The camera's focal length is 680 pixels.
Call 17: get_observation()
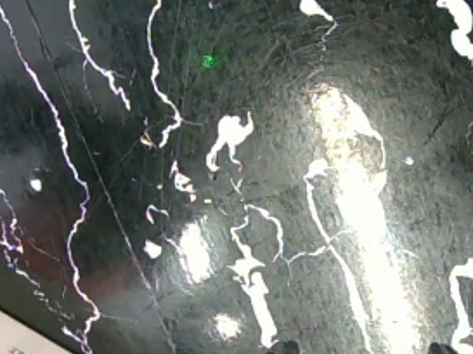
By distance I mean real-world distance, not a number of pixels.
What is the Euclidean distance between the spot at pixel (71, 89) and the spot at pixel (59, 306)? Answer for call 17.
8.7 cm
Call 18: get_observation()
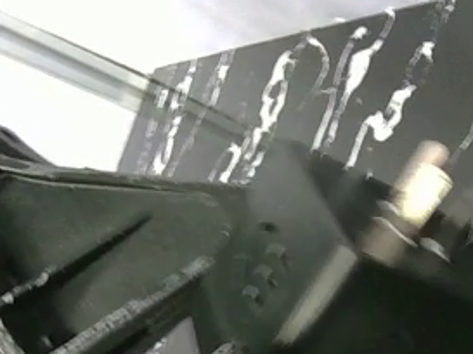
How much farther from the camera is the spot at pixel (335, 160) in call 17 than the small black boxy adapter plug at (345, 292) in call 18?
7.3 cm
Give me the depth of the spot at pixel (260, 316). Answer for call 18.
14.9 cm
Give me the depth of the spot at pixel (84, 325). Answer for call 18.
19.4 cm
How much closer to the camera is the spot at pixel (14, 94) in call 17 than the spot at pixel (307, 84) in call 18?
7.6 cm
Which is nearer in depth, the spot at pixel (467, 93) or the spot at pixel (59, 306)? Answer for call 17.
The spot at pixel (467, 93)
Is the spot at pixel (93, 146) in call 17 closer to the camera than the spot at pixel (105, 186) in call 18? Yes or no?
No
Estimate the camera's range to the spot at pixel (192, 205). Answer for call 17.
23.4 cm
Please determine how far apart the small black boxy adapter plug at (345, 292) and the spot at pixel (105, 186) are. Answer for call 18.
9.3 cm
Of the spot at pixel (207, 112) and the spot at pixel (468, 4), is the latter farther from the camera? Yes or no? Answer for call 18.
No
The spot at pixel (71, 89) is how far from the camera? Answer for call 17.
24.1 cm
